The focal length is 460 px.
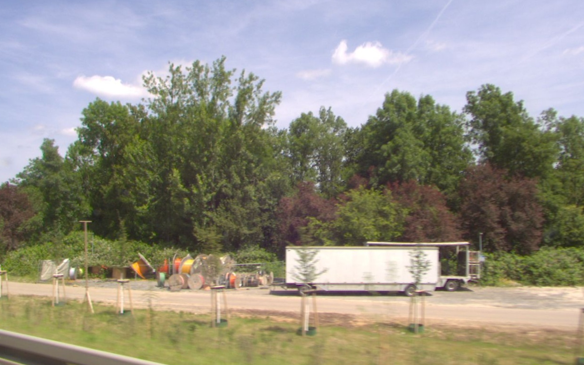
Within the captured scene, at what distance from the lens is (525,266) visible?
37.9m

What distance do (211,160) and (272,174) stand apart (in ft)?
22.0

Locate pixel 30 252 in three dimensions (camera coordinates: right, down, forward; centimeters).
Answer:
(-2719, 697, 4793)

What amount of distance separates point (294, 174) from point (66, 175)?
2795 cm

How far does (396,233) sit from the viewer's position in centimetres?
3808

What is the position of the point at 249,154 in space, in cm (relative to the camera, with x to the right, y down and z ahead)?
(-411, -248, 4505)

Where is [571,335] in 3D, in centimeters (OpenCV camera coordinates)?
(1261, 663, 2029)

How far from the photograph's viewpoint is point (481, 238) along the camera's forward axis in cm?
3759

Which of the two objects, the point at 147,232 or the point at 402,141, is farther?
the point at 147,232

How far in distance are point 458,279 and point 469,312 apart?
8871 mm

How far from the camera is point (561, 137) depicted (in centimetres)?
4245

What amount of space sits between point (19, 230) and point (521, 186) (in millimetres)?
51450

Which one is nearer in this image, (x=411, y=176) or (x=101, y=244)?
(x=411, y=176)

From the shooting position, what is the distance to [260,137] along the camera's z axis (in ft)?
149

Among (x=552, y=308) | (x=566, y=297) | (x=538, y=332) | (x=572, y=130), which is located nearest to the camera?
(x=538, y=332)

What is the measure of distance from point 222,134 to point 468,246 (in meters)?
24.2

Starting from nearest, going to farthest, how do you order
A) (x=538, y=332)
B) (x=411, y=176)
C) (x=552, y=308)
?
(x=538, y=332)
(x=552, y=308)
(x=411, y=176)

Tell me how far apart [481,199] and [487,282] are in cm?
698

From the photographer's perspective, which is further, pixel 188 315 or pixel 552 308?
pixel 552 308

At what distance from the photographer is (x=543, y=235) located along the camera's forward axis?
4732cm

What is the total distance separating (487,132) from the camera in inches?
2049

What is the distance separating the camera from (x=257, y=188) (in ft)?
154

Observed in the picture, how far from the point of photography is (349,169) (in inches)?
2311
